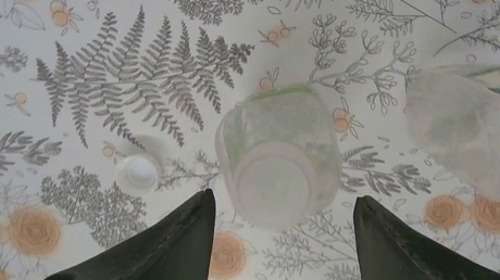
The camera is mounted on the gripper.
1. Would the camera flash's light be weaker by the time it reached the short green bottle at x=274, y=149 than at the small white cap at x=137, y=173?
no
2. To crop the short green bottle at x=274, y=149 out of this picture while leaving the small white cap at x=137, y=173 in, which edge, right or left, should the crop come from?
right
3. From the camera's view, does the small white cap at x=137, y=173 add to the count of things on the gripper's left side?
yes
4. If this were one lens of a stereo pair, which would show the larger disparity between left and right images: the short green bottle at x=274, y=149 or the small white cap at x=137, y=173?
the short green bottle
